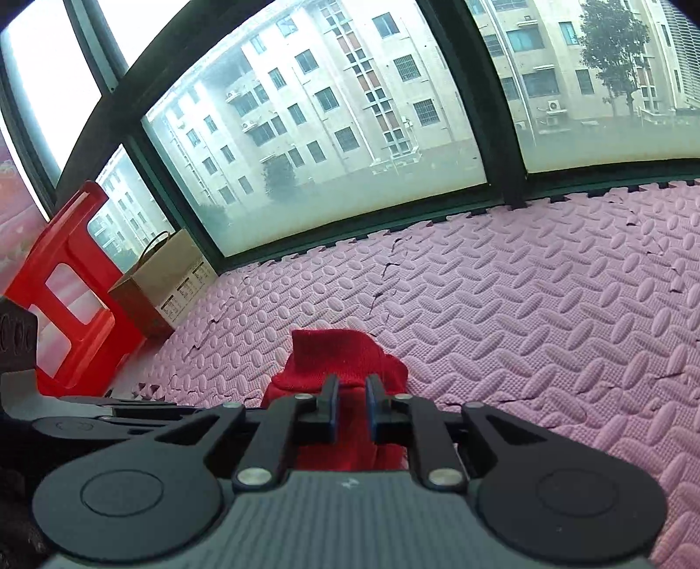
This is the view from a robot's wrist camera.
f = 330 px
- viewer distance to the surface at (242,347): 387 mm
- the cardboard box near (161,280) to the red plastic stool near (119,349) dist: 211 mm
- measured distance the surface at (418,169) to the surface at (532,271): 254 mm
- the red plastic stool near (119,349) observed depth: 579 mm
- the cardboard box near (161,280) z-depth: 540 mm
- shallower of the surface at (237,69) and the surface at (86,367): The surface at (237,69)
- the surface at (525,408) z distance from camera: 178 mm
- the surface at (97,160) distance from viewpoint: 569 mm
